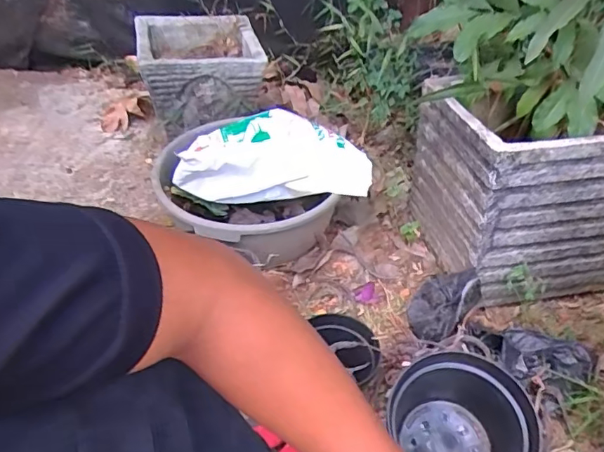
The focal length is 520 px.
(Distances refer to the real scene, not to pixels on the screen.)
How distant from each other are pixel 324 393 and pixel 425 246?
82.6 cm

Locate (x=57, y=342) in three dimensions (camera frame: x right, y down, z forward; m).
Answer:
(-0.105, 0.050, 0.222)

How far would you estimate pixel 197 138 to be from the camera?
1150 millimetres

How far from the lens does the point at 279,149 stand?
1.040 m

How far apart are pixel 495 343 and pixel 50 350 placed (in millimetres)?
770

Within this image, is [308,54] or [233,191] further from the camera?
[308,54]

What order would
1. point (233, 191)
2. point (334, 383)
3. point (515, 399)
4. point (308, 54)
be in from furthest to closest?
1. point (308, 54)
2. point (233, 191)
3. point (515, 399)
4. point (334, 383)

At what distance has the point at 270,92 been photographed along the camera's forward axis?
1776 mm

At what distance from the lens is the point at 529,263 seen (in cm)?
89.9

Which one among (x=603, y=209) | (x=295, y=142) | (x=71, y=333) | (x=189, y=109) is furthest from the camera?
(x=189, y=109)

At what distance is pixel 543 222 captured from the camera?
870 millimetres

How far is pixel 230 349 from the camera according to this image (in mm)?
303

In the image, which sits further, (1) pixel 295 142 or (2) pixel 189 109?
(2) pixel 189 109

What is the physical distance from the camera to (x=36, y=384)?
0.225 meters

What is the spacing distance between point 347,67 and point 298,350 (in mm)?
1235

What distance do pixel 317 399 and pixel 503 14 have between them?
2.578ft

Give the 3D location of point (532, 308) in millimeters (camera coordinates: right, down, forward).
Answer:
(434, 155, 974)

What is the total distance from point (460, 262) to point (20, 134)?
4.377 feet

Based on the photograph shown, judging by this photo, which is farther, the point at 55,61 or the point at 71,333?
the point at 55,61

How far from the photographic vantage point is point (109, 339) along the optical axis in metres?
0.244

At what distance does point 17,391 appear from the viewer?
0.220 metres

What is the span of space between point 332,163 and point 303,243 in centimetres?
17.8

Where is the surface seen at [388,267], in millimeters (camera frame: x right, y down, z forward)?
(177, 84, 1055)
